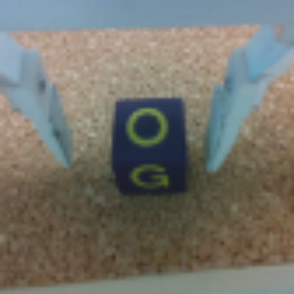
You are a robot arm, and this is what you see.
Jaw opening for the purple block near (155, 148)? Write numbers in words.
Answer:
Three centimetres
